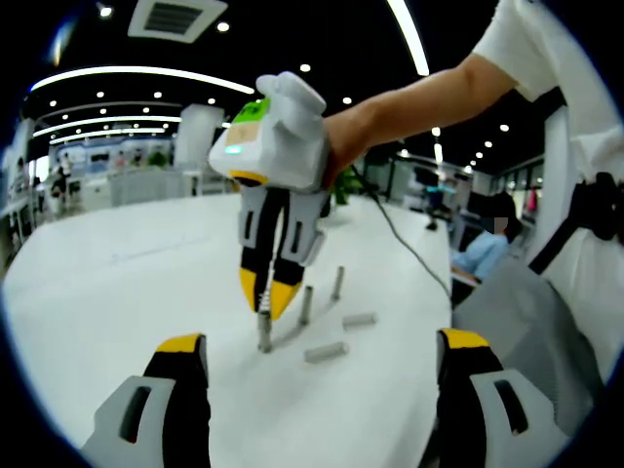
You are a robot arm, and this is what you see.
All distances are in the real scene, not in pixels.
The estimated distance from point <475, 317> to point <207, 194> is 324 cm.
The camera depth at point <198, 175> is 260 cm.
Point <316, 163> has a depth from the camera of 13 cm.
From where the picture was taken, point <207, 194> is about 274 cm away.
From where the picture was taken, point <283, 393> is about 16 cm away.
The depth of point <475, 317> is 26 cm.
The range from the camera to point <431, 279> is 46 cm.
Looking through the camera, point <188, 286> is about 29 cm away.
